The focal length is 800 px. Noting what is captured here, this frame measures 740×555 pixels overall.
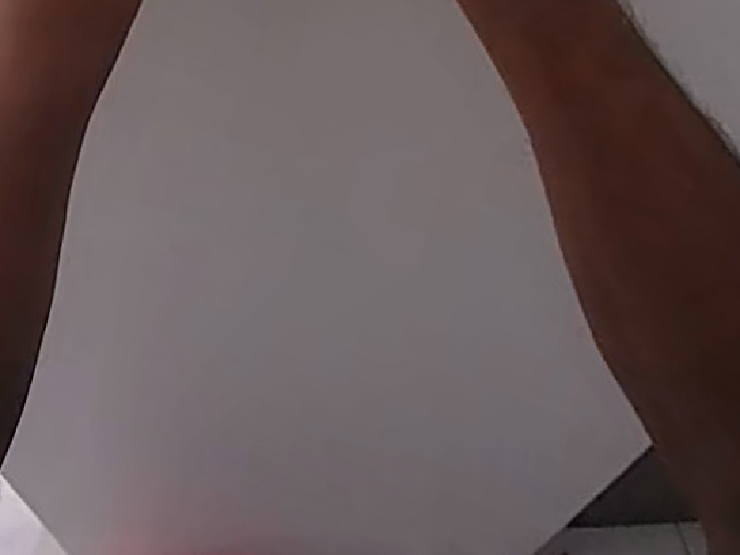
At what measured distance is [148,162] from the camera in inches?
45.52

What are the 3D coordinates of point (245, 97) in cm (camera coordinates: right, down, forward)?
(-18.9, -27.3, 117.6)

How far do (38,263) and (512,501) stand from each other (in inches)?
49.01

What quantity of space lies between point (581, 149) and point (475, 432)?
3.778ft

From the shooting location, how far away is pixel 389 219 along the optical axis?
1.28 m

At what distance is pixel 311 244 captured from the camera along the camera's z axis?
1276 mm

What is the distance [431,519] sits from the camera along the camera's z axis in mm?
1436

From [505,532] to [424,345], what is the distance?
1.167ft

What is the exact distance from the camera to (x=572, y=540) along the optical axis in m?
1.52

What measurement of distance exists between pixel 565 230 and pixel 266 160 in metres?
0.94

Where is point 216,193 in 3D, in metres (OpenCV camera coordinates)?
(-0.240, -0.132, 1.217)

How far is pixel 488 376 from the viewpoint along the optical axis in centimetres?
140.2

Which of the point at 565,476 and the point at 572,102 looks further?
the point at 565,476

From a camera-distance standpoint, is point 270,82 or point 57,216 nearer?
point 57,216

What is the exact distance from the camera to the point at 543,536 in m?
1.45

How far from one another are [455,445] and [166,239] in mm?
606

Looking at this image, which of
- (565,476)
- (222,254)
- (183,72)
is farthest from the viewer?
(565,476)

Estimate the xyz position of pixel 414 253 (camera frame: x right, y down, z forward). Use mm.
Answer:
(66, -42, 1299)

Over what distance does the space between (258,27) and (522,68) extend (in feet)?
3.01

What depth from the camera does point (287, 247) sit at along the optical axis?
1.27 m

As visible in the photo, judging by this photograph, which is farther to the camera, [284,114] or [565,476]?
[565,476]

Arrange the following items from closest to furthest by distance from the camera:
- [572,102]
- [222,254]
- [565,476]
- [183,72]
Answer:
1. [572,102]
2. [183,72]
3. [222,254]
4. [565,476]

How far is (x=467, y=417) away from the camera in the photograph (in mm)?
1410
